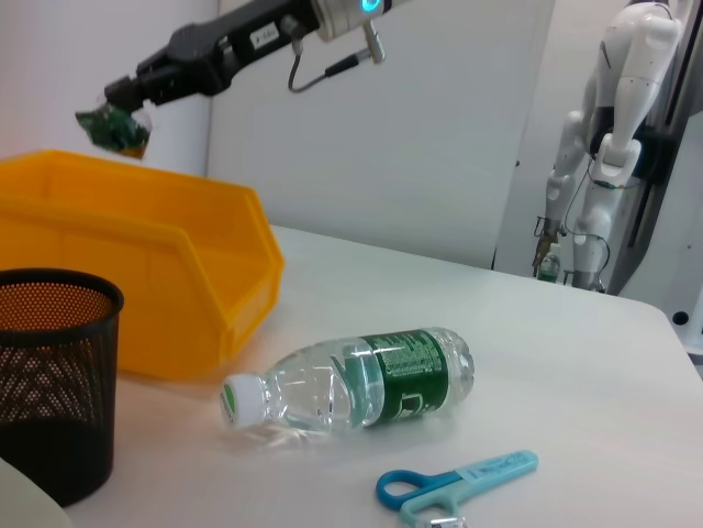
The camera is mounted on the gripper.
the spot at (330,94) camera range = 0.848 metres
far object the spot at (540,383) vs the spot at (689,209) = The spot at (689,209)
depth diff the spot at (674,407) - the spot at (24,361) = 0.243 metres
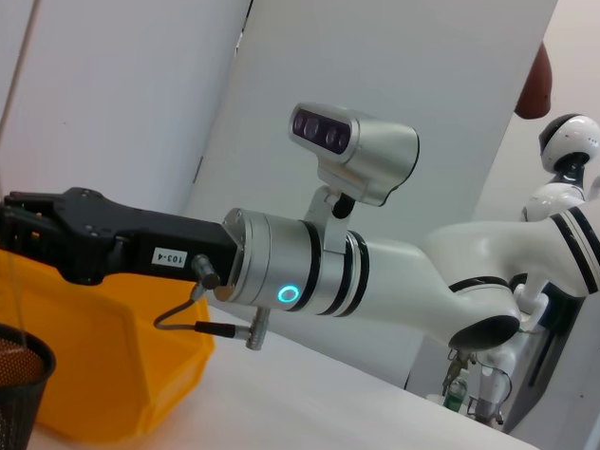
the spot at (363,352) camera range = 0.831 metres
far object the spot at (294,276) vs the spot at (567,23) = The spot at (567,23)
depth diff the spot at (530,414) - the spot at (296,277) = 1.536 metres
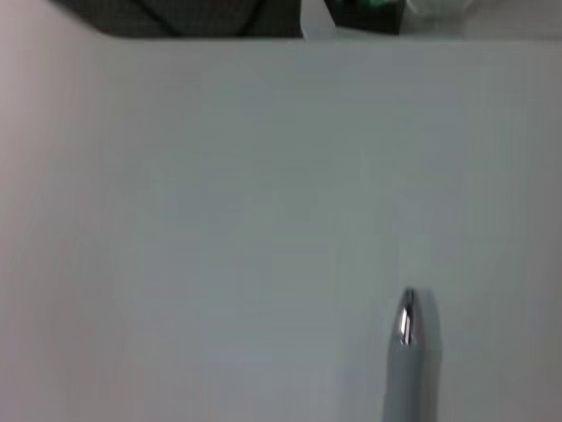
the spot at (258,129) camera range = 0.210 metres
